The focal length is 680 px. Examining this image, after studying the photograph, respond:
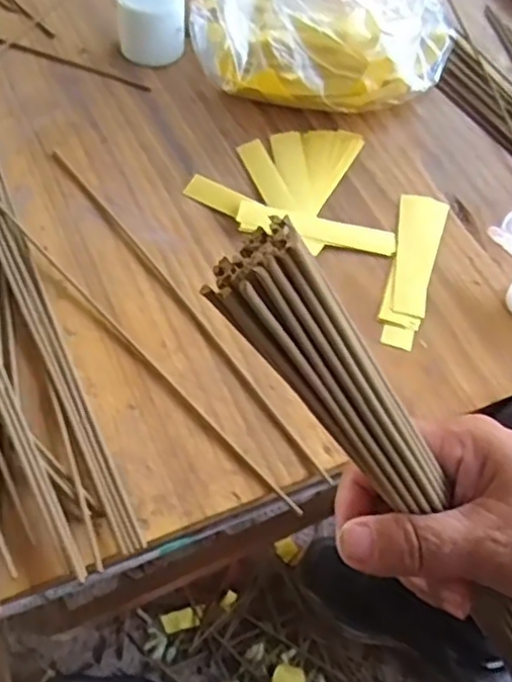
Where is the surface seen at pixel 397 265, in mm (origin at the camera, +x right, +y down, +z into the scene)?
(99, -53, 477)

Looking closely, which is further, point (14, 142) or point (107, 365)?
point (14, 142)

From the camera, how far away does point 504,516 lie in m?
0.24

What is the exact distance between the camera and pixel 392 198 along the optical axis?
1.681 feet

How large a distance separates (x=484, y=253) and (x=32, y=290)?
0.31 meters

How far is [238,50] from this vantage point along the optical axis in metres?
0.54

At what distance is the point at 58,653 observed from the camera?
0.73 meters

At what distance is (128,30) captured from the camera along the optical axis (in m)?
0.56

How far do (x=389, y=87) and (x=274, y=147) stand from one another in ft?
0.34

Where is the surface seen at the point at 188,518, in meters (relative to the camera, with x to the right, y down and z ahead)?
(-0.036, 0.095, 0.373)

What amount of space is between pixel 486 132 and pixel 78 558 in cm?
44.7

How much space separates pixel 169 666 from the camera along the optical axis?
726mm

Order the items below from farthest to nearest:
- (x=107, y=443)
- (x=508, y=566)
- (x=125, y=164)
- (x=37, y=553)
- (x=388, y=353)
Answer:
(x=125, y=164) > (x=388, y=353) > (x=107, y=443) > (x=37, y=553) > (x=508, y=566)

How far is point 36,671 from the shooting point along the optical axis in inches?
28.16

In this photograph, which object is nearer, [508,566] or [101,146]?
[508,566]

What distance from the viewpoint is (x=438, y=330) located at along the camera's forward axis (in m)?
0.45

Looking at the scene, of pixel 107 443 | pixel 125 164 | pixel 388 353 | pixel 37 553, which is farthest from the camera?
pixel 125 164

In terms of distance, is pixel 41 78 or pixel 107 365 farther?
pixel 41 78

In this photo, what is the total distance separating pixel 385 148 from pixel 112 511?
1.155 ft

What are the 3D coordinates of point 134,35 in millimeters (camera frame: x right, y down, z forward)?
(-101, -254, 560)

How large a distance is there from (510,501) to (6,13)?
591 mm

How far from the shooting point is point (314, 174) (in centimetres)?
51.6

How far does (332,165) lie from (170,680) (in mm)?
539
